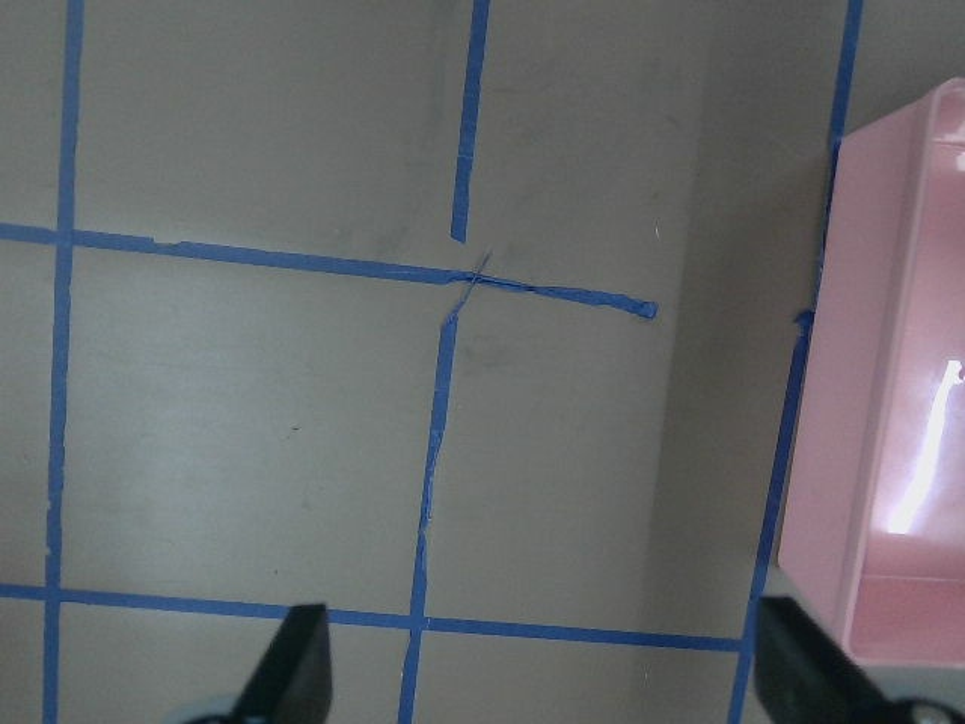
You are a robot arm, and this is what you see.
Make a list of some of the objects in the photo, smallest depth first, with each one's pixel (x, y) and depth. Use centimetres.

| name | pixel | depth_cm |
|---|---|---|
| blue tape strip | [8, 231] | 43.3 |
| blue tape strip | [468, 131] | 43.7 |
| blue tape strip | [62, 305] | 44.1 |
| blue tape strip | [837, 119] | 44.7 |
| blue tape strip | [6, 590] | 46.6 |
| blue tape strip | [124, 601] | 47.1 |
| blue tape strip | [336, 616] | 48.1 |
| pink plastic bin | [873, 537] | 48.8 |

